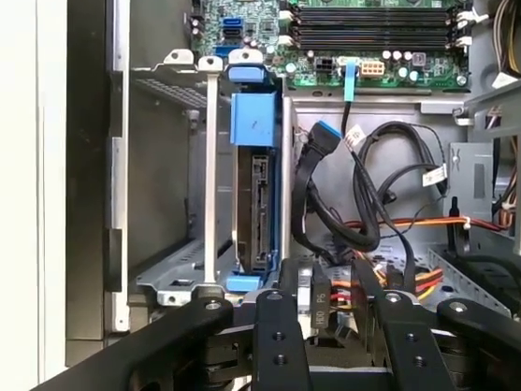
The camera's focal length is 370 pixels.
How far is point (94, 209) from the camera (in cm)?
17.5
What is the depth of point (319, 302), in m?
0.161
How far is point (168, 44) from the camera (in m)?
0.274
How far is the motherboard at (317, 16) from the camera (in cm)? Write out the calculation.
Real size ≈ 22.9 cm
Opposite edges: (190, 16), (456, 16)
Apparent size = 456 - 190 = 266 px
Depth = focal length × real size / apparent size = 370 × 22.9 / 266 = 31.9 cm
